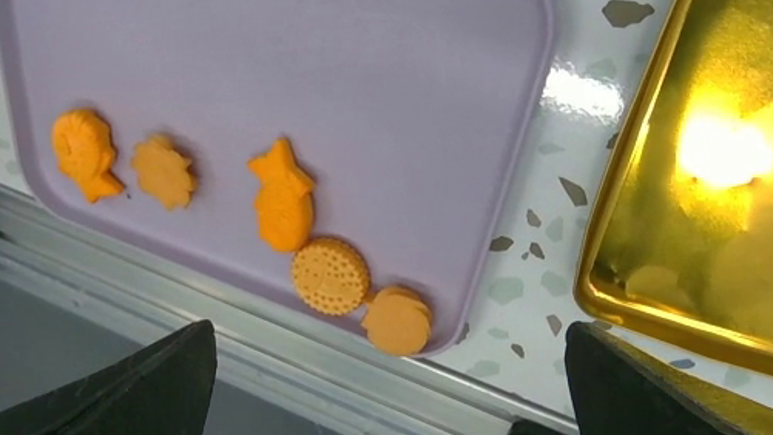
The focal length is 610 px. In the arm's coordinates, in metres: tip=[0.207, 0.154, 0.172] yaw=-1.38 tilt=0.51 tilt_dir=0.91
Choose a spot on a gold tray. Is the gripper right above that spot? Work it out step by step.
Gold tray: at (730, 250)
Spot straight below the gripper: (512, 143)
Offset right in the picture ≈ 0.103 m
Offset up in the picture ≈ -0.039 m
Picture right, in the arm's axes = (cos(yaw), sin(yaw)) = (cos(-1.38), sin(-1.38)) = (0.190, -0.982)
Picture up, in the arm's axes = (-sin(yaw), cos(yaw)) = (0.982, 0.190)
Move = offset right × picture right + offset up × picture up = 0.103 × (0.190, -0.982) + (-0.039) × (0.982, 0.190) = (-0.019, -0.109) m
New position = tip + move = (0.207, 0.154) + (-0.019, -0.109) = (0.188, 0.045) m
Distance to move = √((-0.019)² + (-0.109)²) = 0.111 m
Lined up (within 0.02 m)? 0.111 ≥ 0.02, so no
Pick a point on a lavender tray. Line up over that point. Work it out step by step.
Lavender tray: at (230, 19)
Spot straight below the gripper: (512, 143)
Offset right in the picture ≈ -0.145 m
Offset up in the picture ≈ 0.048 m
Picture right, in the arm's axes = (cos(yaw), sin(yaw)) = (cos(-1.38), sin(-1.38)) = (0.190, -0.982)
Picture up, in the arm's axes = (-sin(yaw), cos(yaw)) = (0.982, 0.190)
Move = offset right × picture right + offset up × picture up = -0.145 × (0.190, -0.982) + 0.048 × (0.982, 0.190) = (0.020, 0.152) m
New position = tip + move = (0.207, 0.154) + (0.020, 0.152) = (0.227, 0.306) m
Distance to move = √(0.020² + 0.152²) = 0.153 m
Lined up before the move (within 0.02 m)? 0.153 ≥ 0.02, so no
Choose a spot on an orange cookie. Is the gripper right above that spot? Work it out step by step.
Orange cookie: at (329, 270)
Spot straight below the gripper: (512, 143)
Offset right in the picture ≈ -0.095 m
Offset up in the picture ≈ -0.084 m
Picture right, in the arm's axes = (cos(yaw), sin(yaw)) = (cos(-1.38), sin(-1.38)) = (0.190, -0.982)
Picture up, in the arm's axes = (-sin(yaw), cos(yaw)) = (0.982, 0.190)
Move = offset right × picture right + offset up × picture up = -0.095 × (0.190, -0.982) + (-0.084) × (0.982, 0.190) = (-0.101, 0.077) m
New position = tip + move = (0.207, 0.154) + (-0.101, 0.077) = (0.106, 0.231) m
Distance to move = √((-0.101)² + 0.077²) = 0.127 m
Lined up (within 0.02 m)? 0.127 ≥ 0.02, so no
